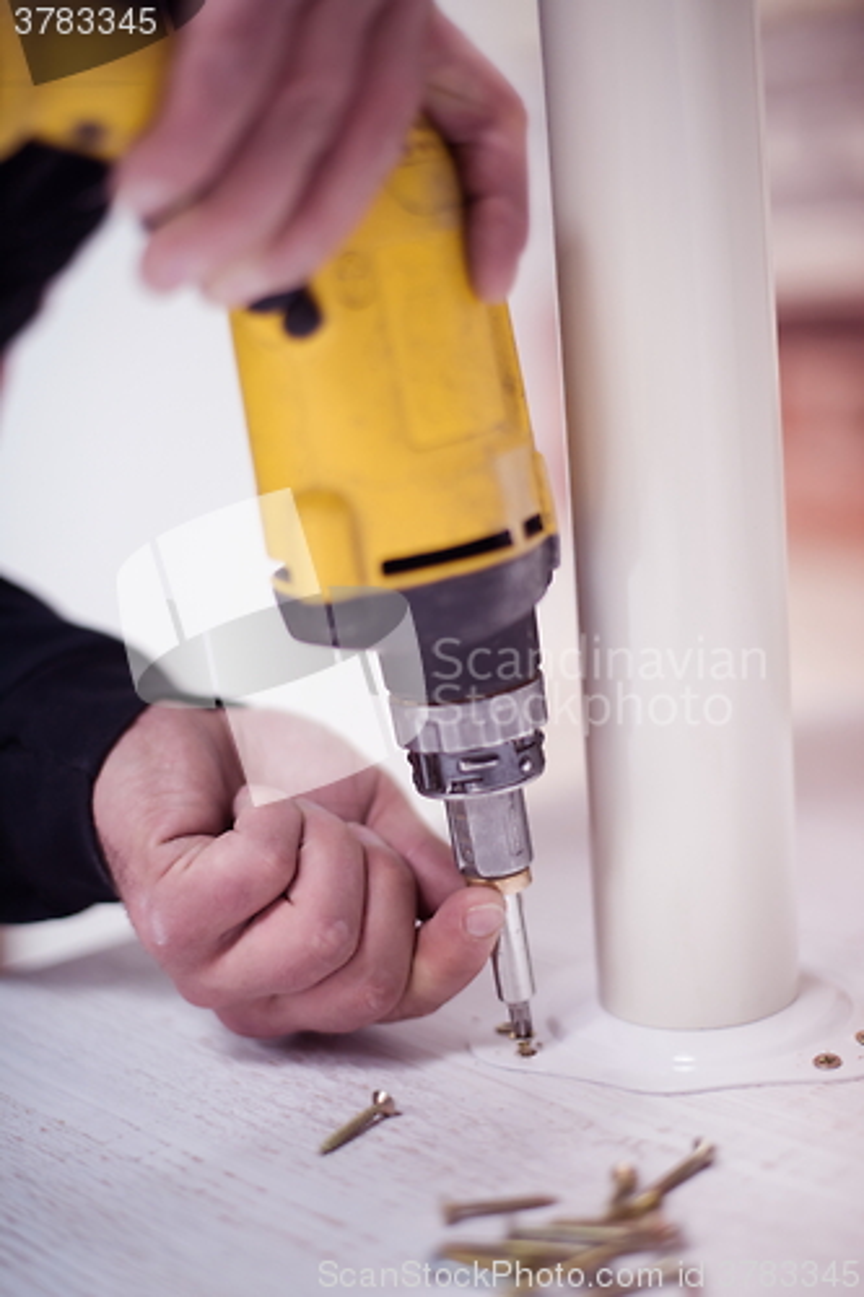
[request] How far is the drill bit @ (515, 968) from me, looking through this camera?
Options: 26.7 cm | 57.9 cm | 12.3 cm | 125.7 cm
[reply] 57.9 cm
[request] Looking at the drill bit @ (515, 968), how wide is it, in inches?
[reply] 0.4 in.
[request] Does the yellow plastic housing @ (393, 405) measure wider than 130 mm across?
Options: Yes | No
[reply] No
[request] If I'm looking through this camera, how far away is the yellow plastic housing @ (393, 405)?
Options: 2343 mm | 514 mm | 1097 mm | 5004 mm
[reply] 514 mm
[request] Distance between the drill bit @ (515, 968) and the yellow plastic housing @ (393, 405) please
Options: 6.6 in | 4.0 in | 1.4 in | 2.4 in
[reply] 6.6 in
